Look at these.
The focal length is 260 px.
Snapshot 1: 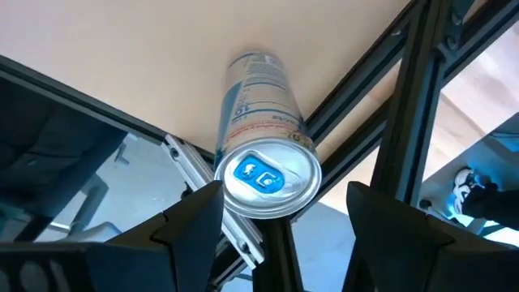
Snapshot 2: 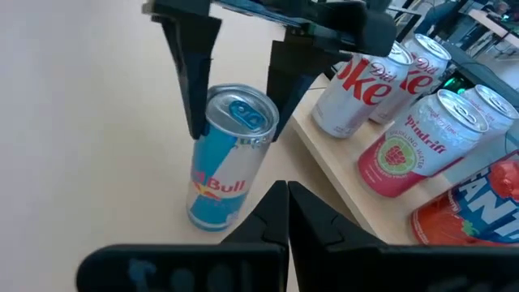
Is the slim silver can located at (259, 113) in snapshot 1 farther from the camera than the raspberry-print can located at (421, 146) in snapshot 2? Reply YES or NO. NO
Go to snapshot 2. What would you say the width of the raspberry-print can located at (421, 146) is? 6.8 cm
